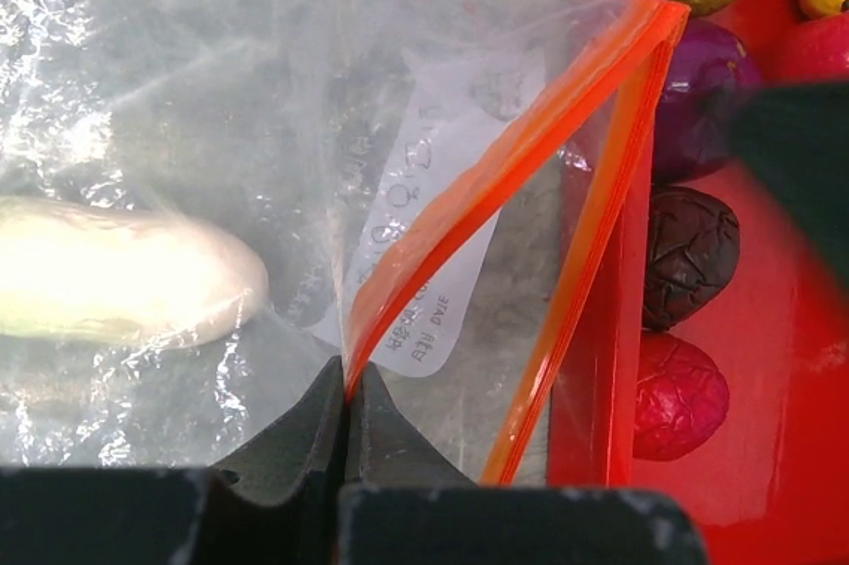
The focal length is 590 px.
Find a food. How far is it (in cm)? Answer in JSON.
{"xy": [8, 266], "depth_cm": 20.4}
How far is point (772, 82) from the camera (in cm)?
29.8
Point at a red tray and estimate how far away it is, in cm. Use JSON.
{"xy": [770, 489], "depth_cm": 37.9}
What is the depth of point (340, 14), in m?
0.278
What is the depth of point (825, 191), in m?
0.112
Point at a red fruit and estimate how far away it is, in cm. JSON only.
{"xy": [816, 49], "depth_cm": 27.9}
